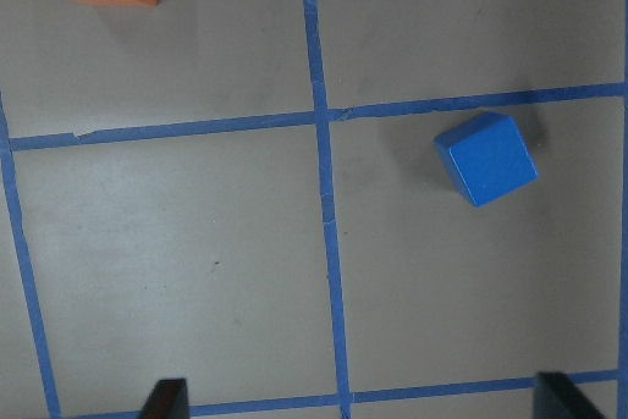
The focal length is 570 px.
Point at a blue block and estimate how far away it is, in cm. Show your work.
Position in the image: (485, 155)
Edges: (468, 121), (504, 193)
Apparent span = sqrt((504 - 468)**2 + (193 - 121)**2) = 80 px
Actual span ~ 5.9 cm
Distance = focal length * actual span / apparent span = 570 * 5.9 / 80 = 42.0 cm
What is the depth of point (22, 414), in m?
0.482
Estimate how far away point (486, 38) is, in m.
0.425
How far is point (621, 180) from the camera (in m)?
0.447
